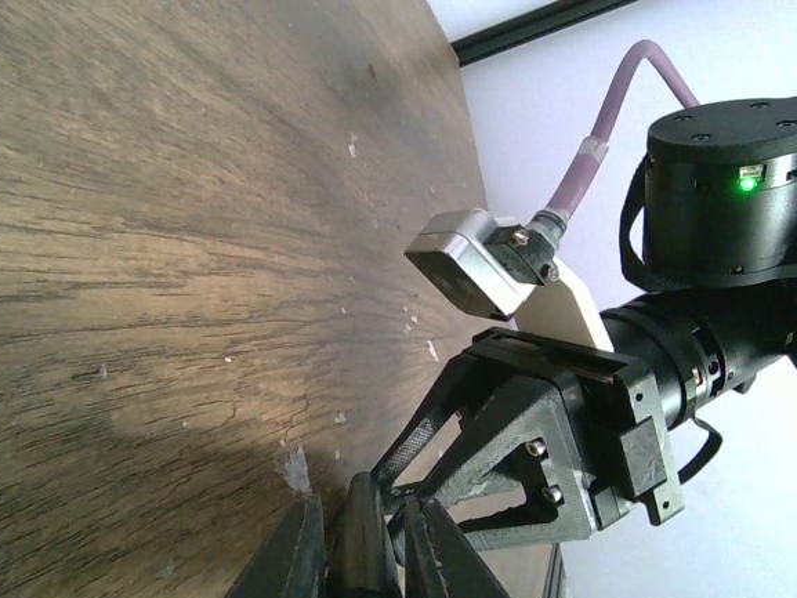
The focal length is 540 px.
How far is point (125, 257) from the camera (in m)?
0.138
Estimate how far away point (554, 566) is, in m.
0.705
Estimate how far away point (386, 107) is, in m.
0.389
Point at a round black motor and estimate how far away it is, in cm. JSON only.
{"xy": [721, 159], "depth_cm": 18.9}
